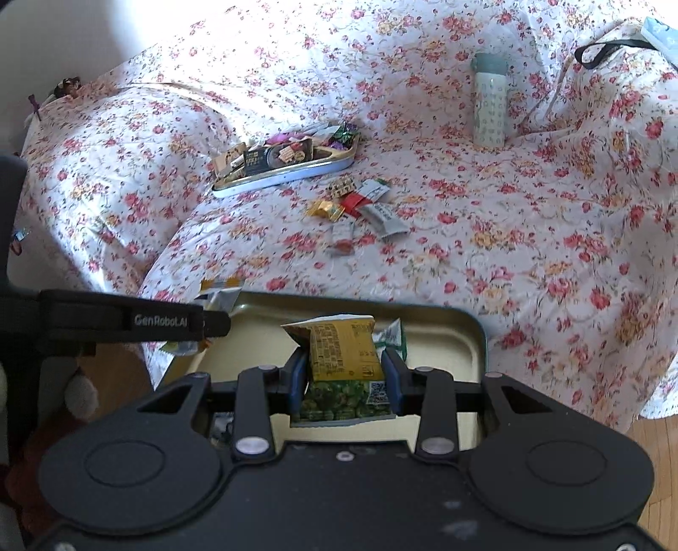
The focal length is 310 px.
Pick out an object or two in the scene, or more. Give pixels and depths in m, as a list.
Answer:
- yellow-and-green snack bag [341,352]: 0.128 m

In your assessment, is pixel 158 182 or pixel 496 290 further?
pixel 158 182

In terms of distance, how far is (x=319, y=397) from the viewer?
0.12 metres

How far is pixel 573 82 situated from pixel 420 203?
1.192ft

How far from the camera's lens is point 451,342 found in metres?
0.29

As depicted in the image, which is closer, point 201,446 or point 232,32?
point 201,446

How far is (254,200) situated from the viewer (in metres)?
0.56

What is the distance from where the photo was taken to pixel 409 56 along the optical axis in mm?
490

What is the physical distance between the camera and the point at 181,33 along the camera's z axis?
498 mm

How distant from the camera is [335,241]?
1.275 feet

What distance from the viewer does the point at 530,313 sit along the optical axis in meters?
0.27

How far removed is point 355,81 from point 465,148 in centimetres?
26.5

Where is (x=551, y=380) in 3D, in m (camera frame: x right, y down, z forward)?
(0.217, 0.109, 0.272)

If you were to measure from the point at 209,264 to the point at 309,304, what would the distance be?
204 millimetres

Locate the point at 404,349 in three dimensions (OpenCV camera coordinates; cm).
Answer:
(5.5, 6.8, 29.2)

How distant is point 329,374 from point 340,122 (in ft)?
2.22

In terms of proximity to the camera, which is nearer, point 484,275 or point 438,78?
point 484,275

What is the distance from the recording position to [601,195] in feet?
1.00
